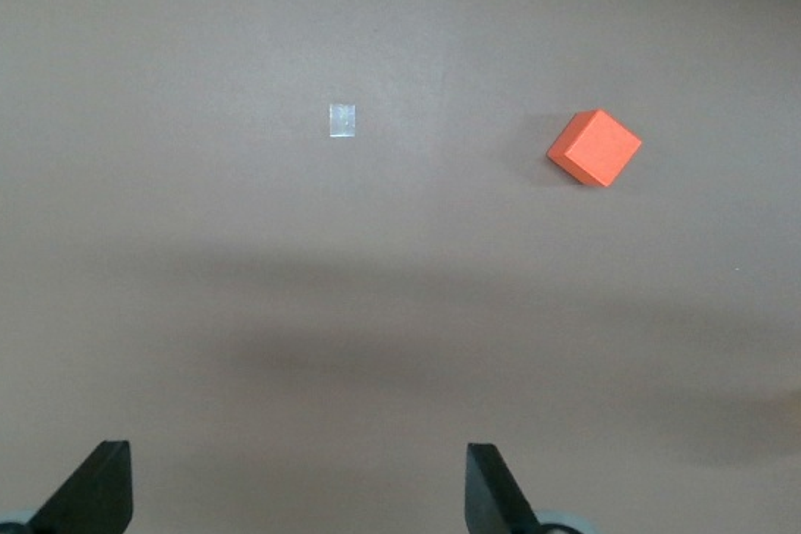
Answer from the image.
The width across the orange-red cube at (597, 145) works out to 6.2 cm.
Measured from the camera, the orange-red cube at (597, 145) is 49.2 cm away.
